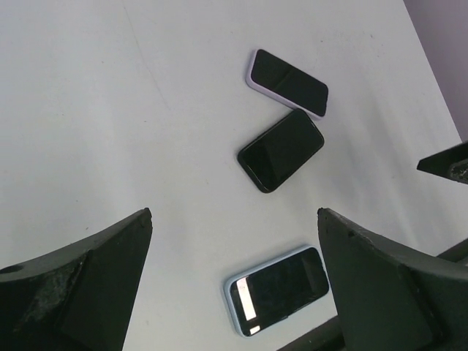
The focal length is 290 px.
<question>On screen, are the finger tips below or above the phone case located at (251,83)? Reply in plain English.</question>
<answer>In the picture, the finger tips are below the phone case located at (251,83).</answer>
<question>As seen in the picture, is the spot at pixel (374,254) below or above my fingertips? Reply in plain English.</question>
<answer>The spot at pixel (374,254) appears below the fingertips in the picture.</answer>
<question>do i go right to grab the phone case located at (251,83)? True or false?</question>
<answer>True.</answer>
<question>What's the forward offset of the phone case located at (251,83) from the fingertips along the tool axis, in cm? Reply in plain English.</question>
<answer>That'd be 31cm.</answer>
